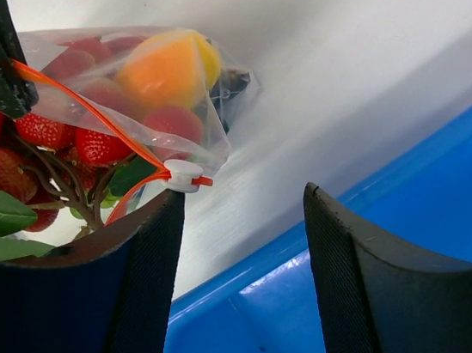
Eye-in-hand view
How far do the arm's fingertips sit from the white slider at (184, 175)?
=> 2.9 cm
